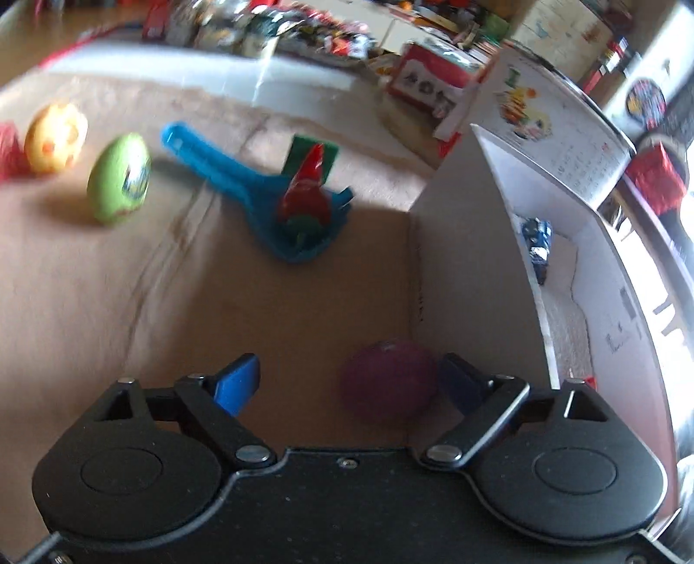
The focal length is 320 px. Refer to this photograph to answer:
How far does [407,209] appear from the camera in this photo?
1.102 feet

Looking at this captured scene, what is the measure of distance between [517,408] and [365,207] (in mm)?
262

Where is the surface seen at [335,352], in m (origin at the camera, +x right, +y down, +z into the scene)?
(-0.010, 0.046, 0.215)

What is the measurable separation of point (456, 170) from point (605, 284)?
0.652 feet

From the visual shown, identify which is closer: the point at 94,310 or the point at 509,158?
the point at 94,310

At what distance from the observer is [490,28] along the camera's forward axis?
156.9 centimetres

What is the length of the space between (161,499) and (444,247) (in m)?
0.226

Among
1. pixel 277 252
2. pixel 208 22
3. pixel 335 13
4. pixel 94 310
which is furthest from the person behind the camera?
pixel 335 13

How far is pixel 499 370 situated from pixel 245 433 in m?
0.122

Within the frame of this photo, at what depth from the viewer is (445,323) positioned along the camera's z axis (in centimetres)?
20.0

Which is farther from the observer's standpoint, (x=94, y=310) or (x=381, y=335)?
(x=381, y=335)

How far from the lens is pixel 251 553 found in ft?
0.110

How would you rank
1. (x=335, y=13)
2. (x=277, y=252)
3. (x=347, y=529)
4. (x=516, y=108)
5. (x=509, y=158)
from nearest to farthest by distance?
(x=347, y=529) → (x=277, y=252) → (x=509, y=158) → (x=516, y=108) → (x=335, y=13)

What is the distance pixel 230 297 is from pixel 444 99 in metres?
0.398

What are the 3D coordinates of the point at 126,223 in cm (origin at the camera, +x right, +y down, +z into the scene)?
(-17.1, -4.6, 20.1)

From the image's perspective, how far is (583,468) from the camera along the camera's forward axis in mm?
44

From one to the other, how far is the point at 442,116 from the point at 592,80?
6.358 feet

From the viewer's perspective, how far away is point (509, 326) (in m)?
0.144

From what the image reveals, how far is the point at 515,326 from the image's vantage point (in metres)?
0.139

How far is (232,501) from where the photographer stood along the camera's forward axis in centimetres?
4.4

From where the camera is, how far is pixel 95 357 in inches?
5.79

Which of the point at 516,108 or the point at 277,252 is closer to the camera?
the point at 277,252

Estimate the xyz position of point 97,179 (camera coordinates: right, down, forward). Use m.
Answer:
(-0.172, -0.071, 0.162)
